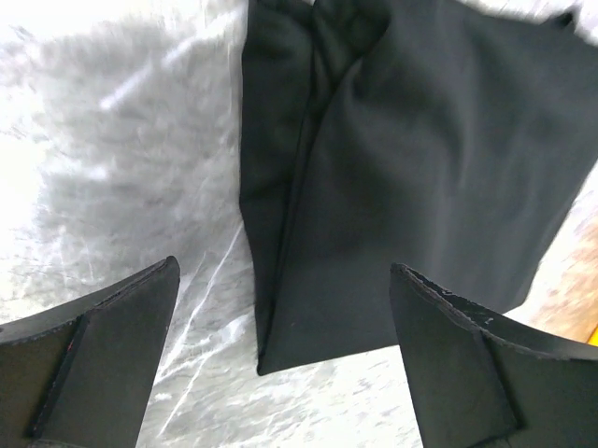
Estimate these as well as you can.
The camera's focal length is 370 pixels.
point x=514, y=279 farther than point x=92, y=59 by (millimeters) = 175
point x=589, y=266 farther than point x=136, y=404 by (millimeters) = 278
point x=360, y=220 farther than point x=252, y=77 by (millimeters) = 42
camera range to point x=66, y=168 (millimeters) = 141
distance between point x=66, y=168 and point x=514, y=279 (millimeters) = 326
